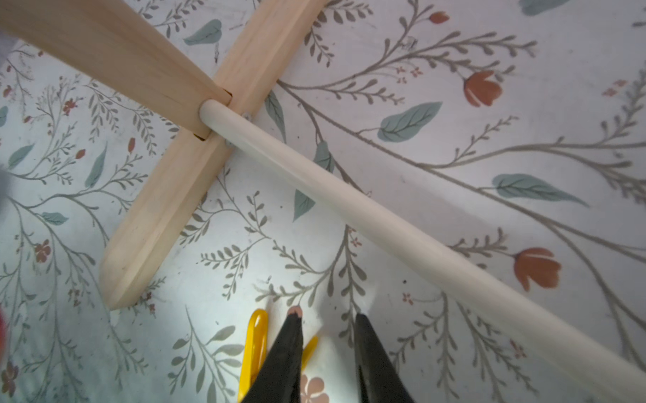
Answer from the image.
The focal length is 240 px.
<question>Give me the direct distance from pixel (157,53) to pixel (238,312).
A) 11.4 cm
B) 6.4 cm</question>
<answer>A)</answer>
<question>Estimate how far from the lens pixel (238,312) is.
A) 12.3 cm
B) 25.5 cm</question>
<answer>A)</answer>
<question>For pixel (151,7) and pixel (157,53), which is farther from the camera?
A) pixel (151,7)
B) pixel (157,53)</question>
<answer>A)</answer>
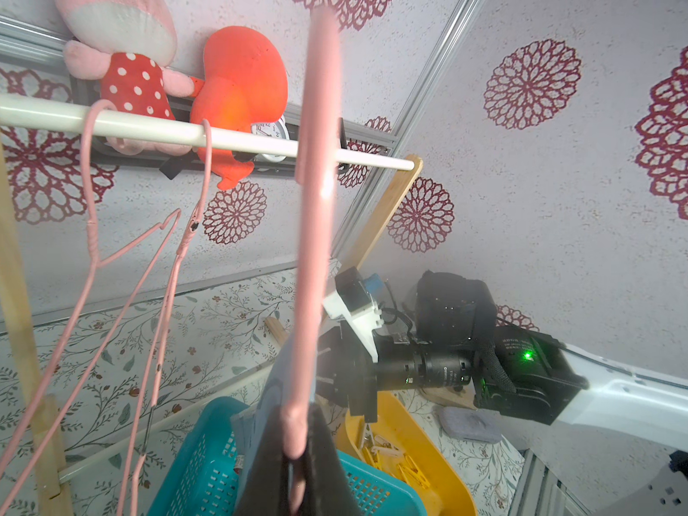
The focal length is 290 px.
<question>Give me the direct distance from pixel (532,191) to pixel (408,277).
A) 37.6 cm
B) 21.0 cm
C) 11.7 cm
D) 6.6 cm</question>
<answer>A)</answer>
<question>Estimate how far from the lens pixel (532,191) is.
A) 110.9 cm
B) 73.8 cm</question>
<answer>B)</answer>
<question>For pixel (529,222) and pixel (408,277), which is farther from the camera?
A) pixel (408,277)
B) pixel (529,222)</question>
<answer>A)</answer>
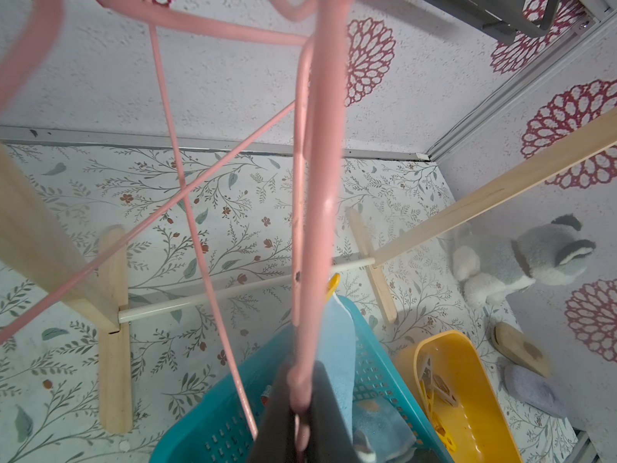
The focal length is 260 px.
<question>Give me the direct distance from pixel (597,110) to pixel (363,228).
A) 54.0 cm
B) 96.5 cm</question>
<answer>A)</answer>
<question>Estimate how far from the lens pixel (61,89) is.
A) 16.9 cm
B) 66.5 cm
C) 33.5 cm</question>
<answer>C)</answer>
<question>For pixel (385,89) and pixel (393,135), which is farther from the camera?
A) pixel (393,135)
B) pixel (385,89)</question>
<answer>A)</answer>
